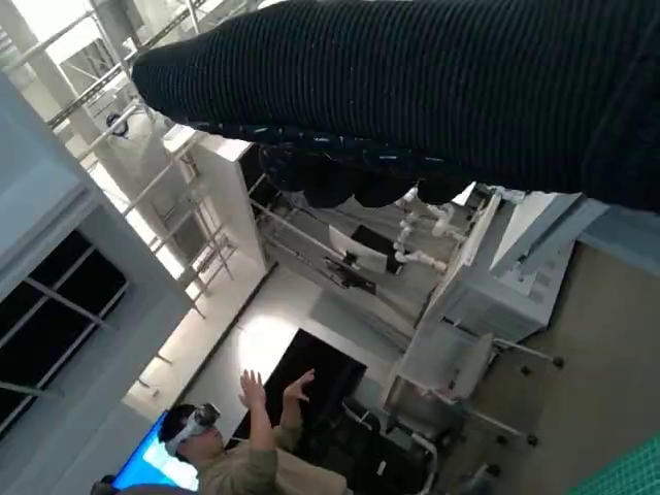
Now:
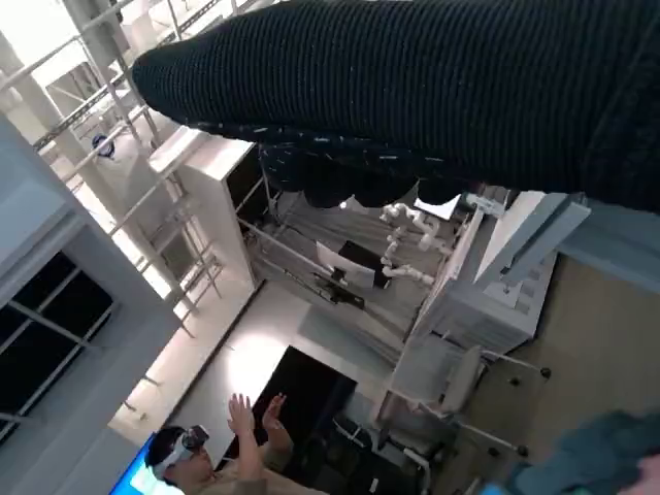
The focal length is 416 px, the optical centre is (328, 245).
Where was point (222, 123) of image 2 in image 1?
on the gripper
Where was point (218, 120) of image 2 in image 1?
on the gripper
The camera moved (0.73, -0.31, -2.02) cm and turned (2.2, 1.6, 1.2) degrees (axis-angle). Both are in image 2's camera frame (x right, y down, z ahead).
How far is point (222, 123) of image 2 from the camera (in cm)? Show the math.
In image 1: it moves with the camera, so can't triangulate
Depth by eye ≈ 8.2 cm
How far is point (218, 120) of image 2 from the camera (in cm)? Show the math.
In image 1: it moves with the camera, so can't triangulate
Depth by eye ≈ 8.1 cm
